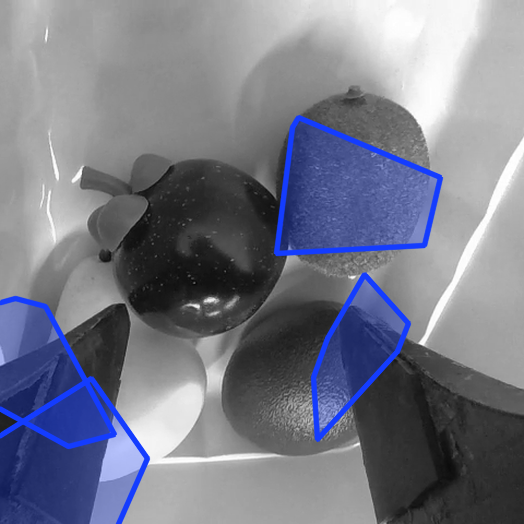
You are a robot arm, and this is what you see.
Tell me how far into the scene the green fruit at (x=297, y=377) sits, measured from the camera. 18.0 cm
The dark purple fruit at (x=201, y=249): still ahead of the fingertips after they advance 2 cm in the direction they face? no
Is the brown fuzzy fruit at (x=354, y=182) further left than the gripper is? no
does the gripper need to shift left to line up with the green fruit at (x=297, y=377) no
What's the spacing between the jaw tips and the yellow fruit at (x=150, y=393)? 4.9 cm
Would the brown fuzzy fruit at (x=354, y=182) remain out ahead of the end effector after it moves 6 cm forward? no
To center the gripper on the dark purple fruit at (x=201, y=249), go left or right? left
